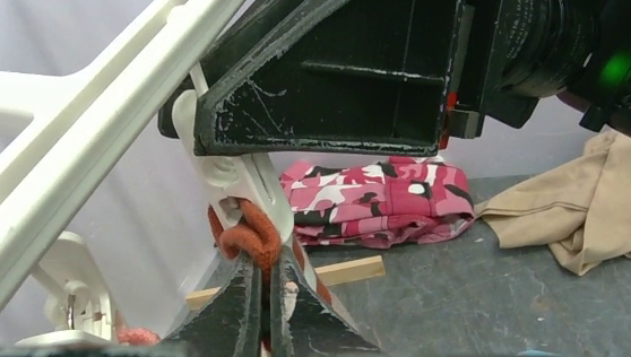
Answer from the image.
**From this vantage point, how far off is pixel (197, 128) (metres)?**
Approximately 0.125 metres

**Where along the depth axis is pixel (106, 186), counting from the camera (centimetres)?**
Approximately 59.2 centimetres

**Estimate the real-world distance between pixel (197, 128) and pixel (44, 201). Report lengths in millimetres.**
Approximately 45 millimetres

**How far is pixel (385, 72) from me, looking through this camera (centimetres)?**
Approximately 15.0 centimetres

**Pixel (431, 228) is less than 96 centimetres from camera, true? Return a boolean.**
True

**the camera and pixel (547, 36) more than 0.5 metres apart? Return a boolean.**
False

